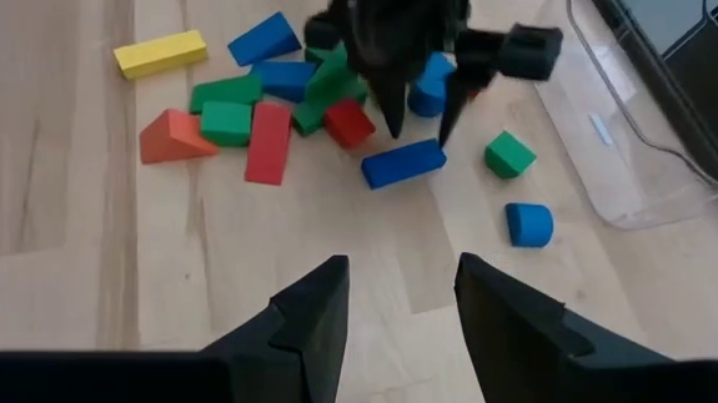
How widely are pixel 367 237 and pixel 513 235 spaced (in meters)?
0.125

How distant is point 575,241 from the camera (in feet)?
1.156

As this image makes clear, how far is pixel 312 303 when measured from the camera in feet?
0.245

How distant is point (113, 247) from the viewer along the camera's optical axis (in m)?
0.294

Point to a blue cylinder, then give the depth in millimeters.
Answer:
(530, 223), 331 millimeters

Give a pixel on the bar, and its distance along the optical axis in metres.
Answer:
(405,164), 0.345 metres

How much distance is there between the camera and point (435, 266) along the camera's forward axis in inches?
12.74

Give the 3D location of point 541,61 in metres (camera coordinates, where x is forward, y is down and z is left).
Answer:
(0.238, -0.084, -0.109)

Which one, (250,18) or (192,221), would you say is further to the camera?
(250,18)

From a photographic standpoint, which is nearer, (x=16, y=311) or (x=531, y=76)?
(x=531, y=76)

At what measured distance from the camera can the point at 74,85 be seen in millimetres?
346

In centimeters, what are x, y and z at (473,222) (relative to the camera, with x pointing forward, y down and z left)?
(34.6, 1.8, -9.9)

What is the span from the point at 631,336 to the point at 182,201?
0.374 metres

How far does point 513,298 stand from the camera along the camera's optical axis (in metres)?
0.078

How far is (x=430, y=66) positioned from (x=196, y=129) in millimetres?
216

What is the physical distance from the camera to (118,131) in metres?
0.334

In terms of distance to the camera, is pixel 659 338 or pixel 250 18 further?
pixel 250 18

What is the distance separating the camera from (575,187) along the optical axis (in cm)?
37.8

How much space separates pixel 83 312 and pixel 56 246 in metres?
0.053

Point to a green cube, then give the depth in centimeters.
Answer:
(511,154), 35.7 centimeters
